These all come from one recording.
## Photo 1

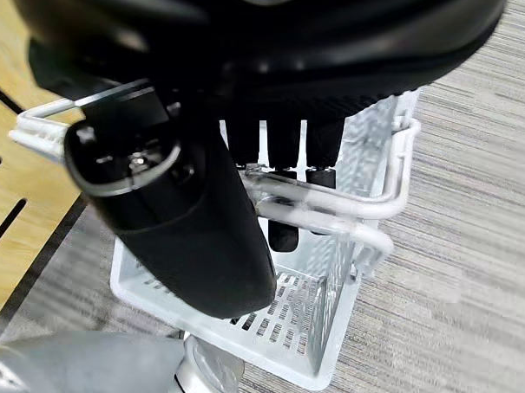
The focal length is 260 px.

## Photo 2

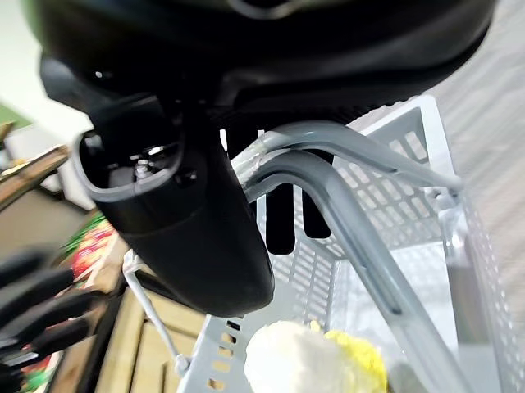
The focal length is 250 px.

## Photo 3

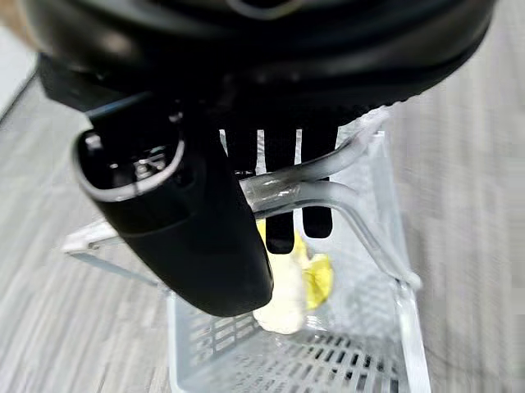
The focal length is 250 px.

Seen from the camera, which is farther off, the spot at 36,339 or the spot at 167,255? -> the spot at 36,339
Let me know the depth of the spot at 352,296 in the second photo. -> around 39.0 cm
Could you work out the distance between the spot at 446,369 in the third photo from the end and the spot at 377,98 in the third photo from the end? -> around 69.3 cm
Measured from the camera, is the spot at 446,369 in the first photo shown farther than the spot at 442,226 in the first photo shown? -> nope
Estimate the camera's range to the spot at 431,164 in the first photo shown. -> around 73.0 cm
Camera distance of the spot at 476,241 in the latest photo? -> around 54.8 cm
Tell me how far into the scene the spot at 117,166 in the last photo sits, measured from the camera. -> around 6.1 cm
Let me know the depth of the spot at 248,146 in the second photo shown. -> around 8.2 cm
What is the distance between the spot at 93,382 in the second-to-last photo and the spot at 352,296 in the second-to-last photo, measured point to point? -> around 63.8 cm
